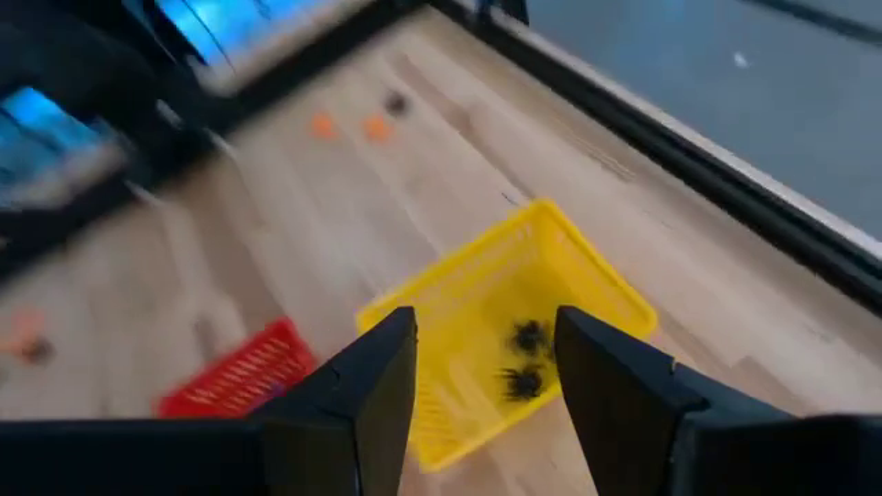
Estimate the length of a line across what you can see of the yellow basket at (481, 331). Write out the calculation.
Real span ≈ 11.1 cm
Opposite edges: (450, 252), (547, 403)
Span in pixels = √((547 - 450)² + (403 - 252)²) = 179 px
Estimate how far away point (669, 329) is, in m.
0.290
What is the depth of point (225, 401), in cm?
33.1
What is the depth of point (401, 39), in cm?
55.2
